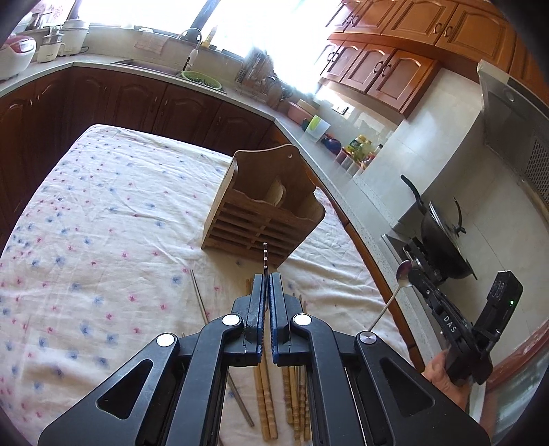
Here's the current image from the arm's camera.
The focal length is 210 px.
Out of pixel (408, 247) and pixel (324, 63), which is closer in? Pixel (408, 247) sits closer.
Can you tell how far pixel (334, 114) is from the camera? Approximately 159 cm.
How far is pixel (209, 274) from me, looking through this camera? I'd say 29 cm.
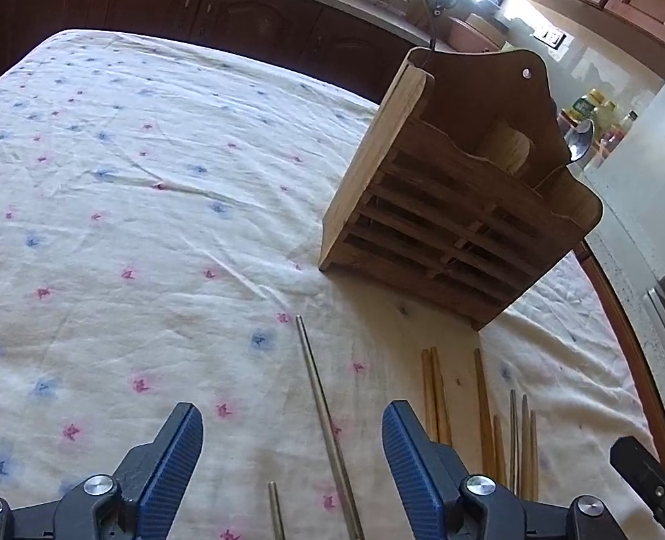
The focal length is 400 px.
Out of pixel (539, 15) and pixel (80, 250), which is closer in? Pixel (80, 250) sits closer.
Can you tell how far pixel (209, 345) is from the camera? Approximately 19 cm.
How far is pixel (433, 105) from me, looking through this camera? I'd say 23 cm.
